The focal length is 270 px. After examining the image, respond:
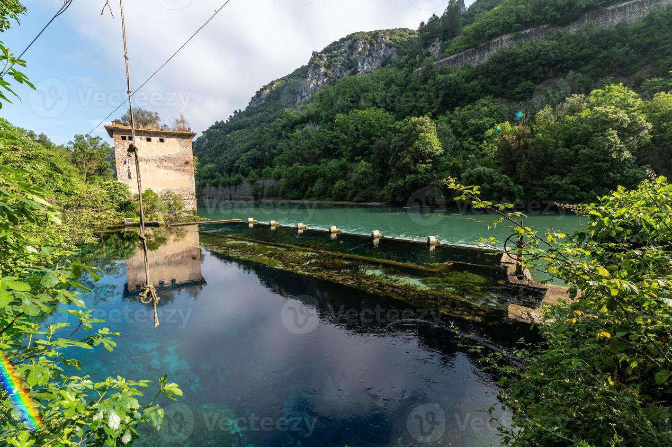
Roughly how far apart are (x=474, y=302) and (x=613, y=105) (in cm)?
3026

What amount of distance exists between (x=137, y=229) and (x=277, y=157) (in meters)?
46.6

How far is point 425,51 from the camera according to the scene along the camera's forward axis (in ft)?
200

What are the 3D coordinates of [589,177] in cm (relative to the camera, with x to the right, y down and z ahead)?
(2019, -367, 2159)

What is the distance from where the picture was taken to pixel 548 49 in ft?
123

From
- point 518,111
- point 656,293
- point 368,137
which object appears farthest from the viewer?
point 368,137

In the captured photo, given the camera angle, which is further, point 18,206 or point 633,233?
point 633,233

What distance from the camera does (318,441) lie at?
3255mm

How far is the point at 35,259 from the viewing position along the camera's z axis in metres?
1.86

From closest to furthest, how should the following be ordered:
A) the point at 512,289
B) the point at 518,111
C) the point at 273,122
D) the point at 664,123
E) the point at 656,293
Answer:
1. the point at 656,293
2. the point at 512,289
3. the point at 664,123
4. the point at 518,111
5. the point at 273,122

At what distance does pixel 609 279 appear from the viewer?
1.35m

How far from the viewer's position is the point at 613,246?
2230 millimetres

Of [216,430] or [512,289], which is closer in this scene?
[216,430]

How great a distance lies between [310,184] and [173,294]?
43821 millimetres

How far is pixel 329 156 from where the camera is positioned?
5516 cm

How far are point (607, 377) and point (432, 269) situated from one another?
737 cm

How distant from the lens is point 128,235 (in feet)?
50.7

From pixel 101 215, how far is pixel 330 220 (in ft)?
53.9

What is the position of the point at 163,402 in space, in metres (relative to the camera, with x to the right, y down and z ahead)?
(-2.46, 2.54, 3.82)

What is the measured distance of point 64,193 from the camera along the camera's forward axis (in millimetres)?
10453

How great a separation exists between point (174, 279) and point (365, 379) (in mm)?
7220

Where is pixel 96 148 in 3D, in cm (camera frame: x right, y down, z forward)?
(-2562, -805, 2838)

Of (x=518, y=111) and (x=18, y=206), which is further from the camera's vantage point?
(x=518, y=111)
